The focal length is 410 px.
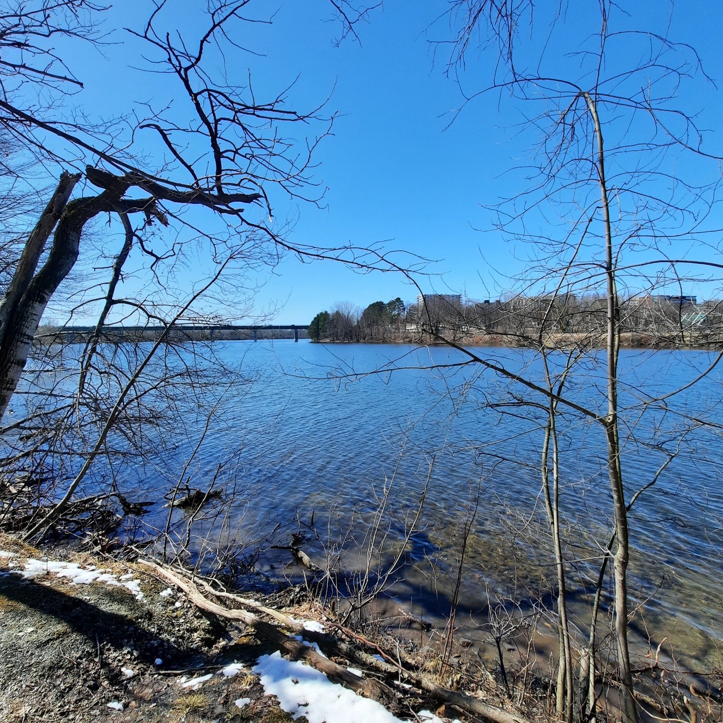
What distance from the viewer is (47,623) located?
3179mm

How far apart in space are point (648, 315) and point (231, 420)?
16.6 metres

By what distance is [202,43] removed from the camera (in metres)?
2.36

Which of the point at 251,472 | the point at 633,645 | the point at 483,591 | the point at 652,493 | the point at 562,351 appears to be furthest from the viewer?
the point at 251,472

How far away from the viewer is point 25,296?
410 cm

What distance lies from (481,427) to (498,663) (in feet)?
34.8

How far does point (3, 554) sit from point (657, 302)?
251 inches

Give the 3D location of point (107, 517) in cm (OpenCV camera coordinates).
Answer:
(-539, 331, 863)

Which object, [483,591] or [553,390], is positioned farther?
[483,591]

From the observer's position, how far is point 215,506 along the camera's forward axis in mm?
8834

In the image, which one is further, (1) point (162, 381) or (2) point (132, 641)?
(1) point (162, 381)

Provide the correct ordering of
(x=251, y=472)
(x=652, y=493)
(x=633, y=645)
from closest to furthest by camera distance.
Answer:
(x=633, y=645) < (x=652, y=493) < (x=251, y=472)

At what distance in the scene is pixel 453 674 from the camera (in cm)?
384

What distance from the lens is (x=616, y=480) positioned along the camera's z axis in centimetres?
252

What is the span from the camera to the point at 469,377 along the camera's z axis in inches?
122

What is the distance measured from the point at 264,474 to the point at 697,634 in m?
10.2

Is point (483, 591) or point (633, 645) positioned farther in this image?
point (483, 591)

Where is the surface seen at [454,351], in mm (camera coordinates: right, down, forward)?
(754, -74, 3358)

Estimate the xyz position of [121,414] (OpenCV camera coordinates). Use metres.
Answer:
(-3.35, 0.75, 5.72)

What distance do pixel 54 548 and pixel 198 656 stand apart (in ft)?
16.8

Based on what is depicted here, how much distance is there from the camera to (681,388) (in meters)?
1.80

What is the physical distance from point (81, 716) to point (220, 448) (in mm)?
12446

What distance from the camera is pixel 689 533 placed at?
8677 millimetres
